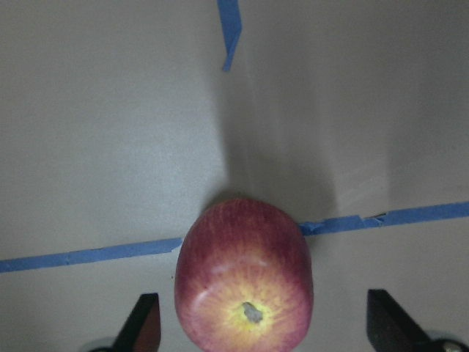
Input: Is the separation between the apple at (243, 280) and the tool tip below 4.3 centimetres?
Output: yes
